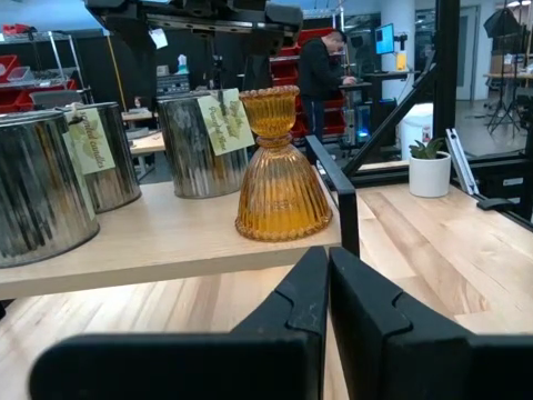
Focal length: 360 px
- longest extent of the small potted plant: 108 millimetres
- the small potted plant grasp width: 75 millimetres
- closest to lens, the small potted plant or the silver can at x=14, y=182: The silver can
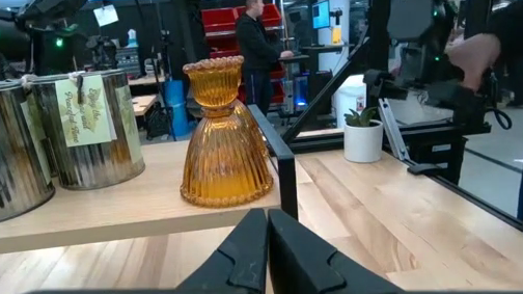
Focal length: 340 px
- closest to lens, the small potted plant or the amber holder at x=227, y=179: The amber holder
